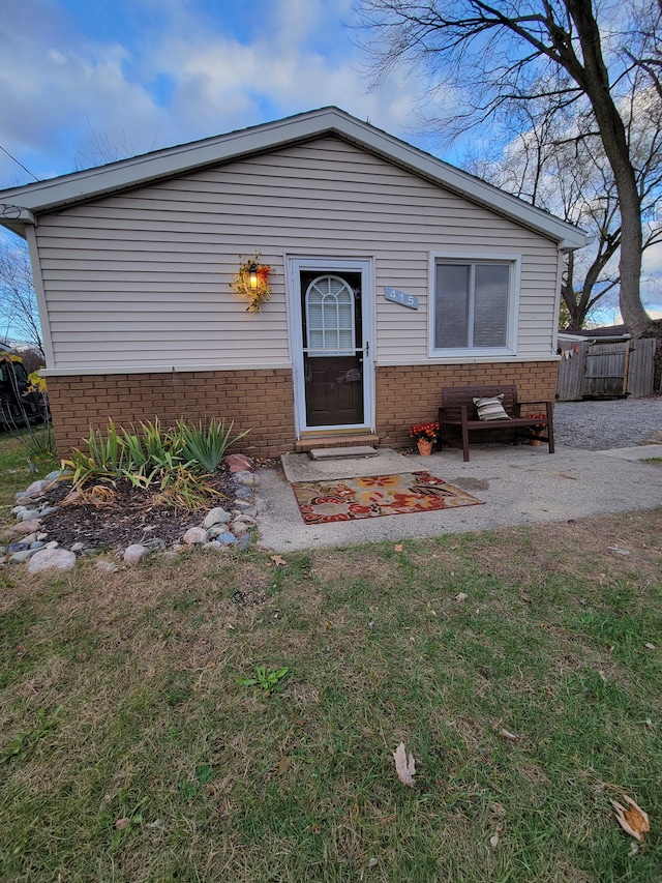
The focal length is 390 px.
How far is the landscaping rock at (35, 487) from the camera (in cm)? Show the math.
Edge pixels: (19, 498), (45, 479)
True size ≈ 32.9 cm
Size in the image = √((45 − 19)² + (498 − 479)²) = 32 px
Depth = focal length × true size ÷ size in the image = 390 × 32.9 ÷ 32 = 401.0 cm
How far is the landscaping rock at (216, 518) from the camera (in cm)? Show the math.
Edge pixels: (202, 522), (231, 516)
True size ≈ 24.1 cm
Size in the image = √((231 − 202)² + (522 − 516)²) = 30 px
Depth = focal length × true size ÷ size in the image = 390 × 24.1 ÷ 30 = 313.3 cm
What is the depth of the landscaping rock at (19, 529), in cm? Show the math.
Edge pixels: (2, 534), (40, 524)
True size ≈ 30.7 cm
Size in the image = √((40 − 2)² + (534 − 524)²) = 39 px
Depth = focal length × true size ÷ size in the image = 390 × 30.7 ÷ 39 = 307.0 cm
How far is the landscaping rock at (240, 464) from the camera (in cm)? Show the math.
Edge pixels: (225, 463), (251, 463)
True size ≈ 32.2 cm
Size in the image = 251 − 225 = 26 px
Depth = focal length × true size ÷ size in the image = 390 × 32.2 ÷ 26 = 483.0 cm
